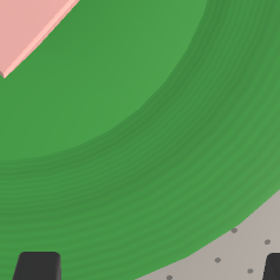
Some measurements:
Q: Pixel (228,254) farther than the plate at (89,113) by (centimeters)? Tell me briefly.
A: Roughly 2.7 cm farther from the camera.
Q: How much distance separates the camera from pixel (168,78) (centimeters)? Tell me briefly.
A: Somewhere near 16.2 cm.
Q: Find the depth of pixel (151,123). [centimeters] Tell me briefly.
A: Depth: 16.5 cm.
